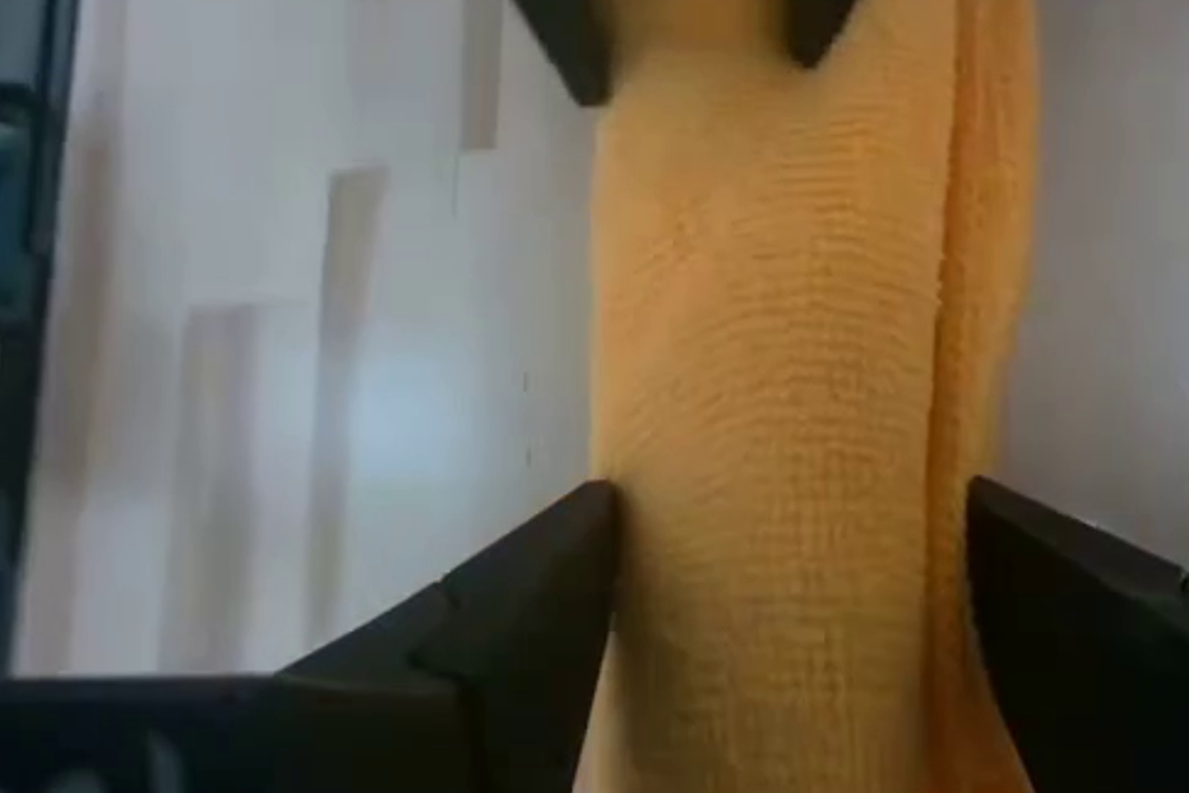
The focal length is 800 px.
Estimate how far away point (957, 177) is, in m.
0.105
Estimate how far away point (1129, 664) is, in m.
0.068
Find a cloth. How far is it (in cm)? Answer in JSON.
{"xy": [811, 236], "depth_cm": 9.9}
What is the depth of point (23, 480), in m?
0.183
